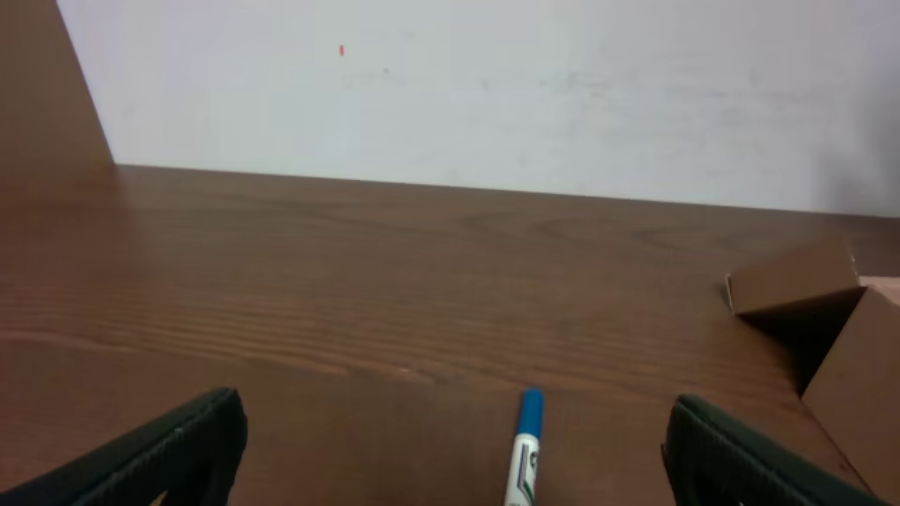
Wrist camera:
**Question:** depth of the blue cap seen at 532,398
Answer in a sentence.
**Answer:** Measured from the camera, the blue cap seen at 532,398 is 12.0 inches away.

**Question:** Relative distance to fingertips: is the box seen at 802,288 or the blue marker seen at 526,443 closer? Answer in a sentence.
**Answer:** In the comparison of the box seen at 802,288 and the blue marker seen at 526,443, the gripper's nearest is the blue marker.

**Question:** Gripper needs to go left or right to reach the blue cap seen at 532,398? Answer in a sentence.
**Answer:** From the hand's current position, the blue cap seen at 532,398 is to the right.

